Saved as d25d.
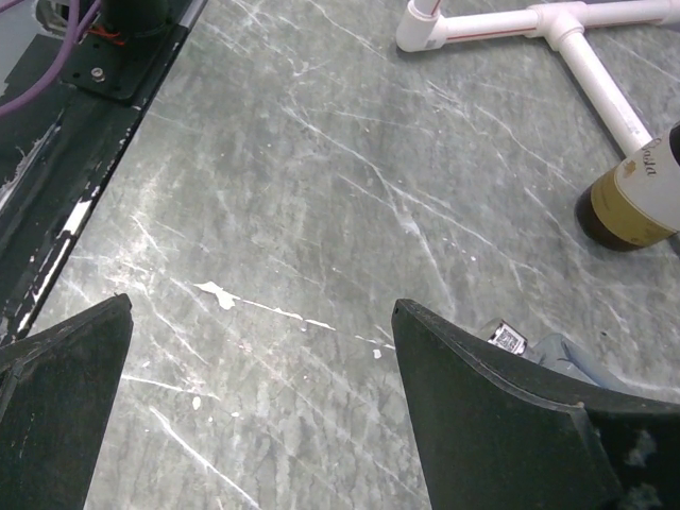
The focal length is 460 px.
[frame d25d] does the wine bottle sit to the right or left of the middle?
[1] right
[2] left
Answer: [1] right
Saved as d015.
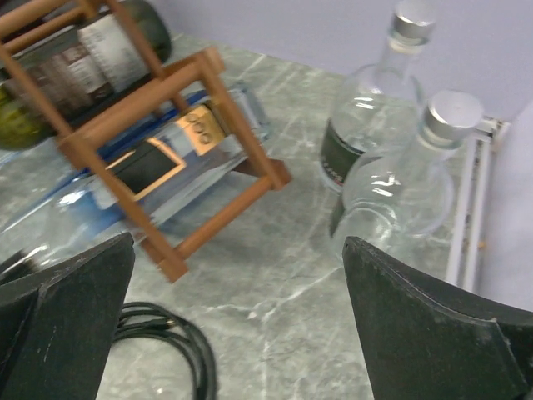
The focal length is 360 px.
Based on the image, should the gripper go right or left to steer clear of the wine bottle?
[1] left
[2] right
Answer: [2] right
